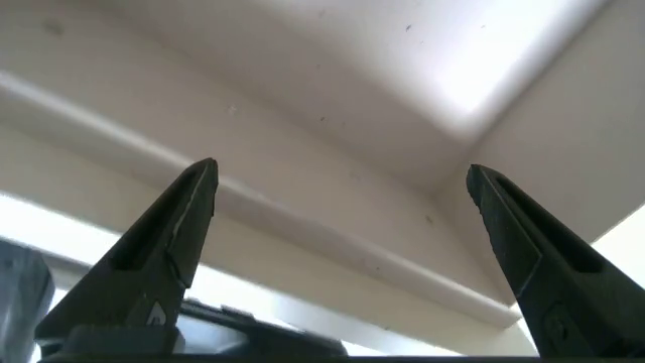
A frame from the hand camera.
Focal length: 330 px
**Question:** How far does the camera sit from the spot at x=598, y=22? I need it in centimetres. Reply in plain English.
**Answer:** Measured from the camera, the spot at x=598, y=22 is 23.9 centimetres away.

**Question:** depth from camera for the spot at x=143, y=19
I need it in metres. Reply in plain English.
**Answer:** The estimated depth of the spot at x=143, y=19 from the camera is 0.247 metres.

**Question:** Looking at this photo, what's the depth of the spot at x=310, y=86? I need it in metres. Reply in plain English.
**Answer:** The depth of the spot at x=310, y=86 is 0.285 metres.

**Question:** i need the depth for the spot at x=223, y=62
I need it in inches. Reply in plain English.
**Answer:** Measured from the camera, the spot at x=223, y=62 is 10.6 inches away.

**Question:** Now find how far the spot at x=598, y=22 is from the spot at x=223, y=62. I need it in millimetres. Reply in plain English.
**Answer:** As the crow flies, the spot at x=223, y=62 to the spot at x=598, y=22 is 283 millimetres.

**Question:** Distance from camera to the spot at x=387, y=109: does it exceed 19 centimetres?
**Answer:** Yes

